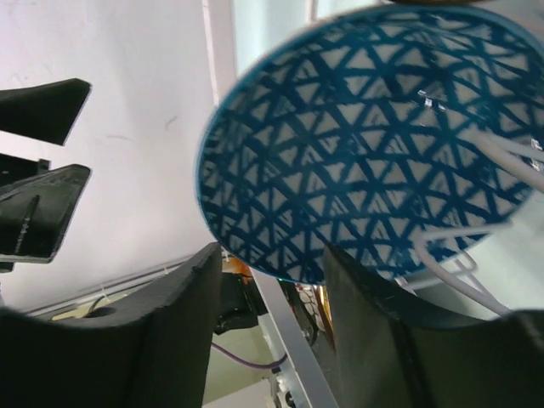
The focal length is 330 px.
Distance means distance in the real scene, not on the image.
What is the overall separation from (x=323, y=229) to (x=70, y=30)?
1.696 feet

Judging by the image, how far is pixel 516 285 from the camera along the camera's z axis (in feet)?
0.507

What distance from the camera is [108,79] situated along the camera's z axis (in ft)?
1.764

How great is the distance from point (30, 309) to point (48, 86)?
2.545 ft

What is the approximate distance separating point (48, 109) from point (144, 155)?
14.71 inches

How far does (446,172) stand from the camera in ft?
0.509

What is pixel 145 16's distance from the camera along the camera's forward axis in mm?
497

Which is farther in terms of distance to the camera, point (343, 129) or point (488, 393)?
point (343, 129)

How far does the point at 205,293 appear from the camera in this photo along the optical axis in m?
0.113

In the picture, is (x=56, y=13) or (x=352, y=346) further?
(x=56, y=13)

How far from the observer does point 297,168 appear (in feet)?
0.504

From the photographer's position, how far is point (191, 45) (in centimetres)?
55.1

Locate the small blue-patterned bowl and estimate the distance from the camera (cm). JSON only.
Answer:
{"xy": [365, 144], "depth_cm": 15.5}

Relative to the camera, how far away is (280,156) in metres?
0.148

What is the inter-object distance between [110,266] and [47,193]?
2.194 ft

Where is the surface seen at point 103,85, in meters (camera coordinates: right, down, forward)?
(-0.283, -0.199, 0.540)

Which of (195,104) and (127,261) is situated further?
(127,261)

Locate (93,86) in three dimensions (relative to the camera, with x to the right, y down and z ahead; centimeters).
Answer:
(-29.6, -19.6, 53.5)
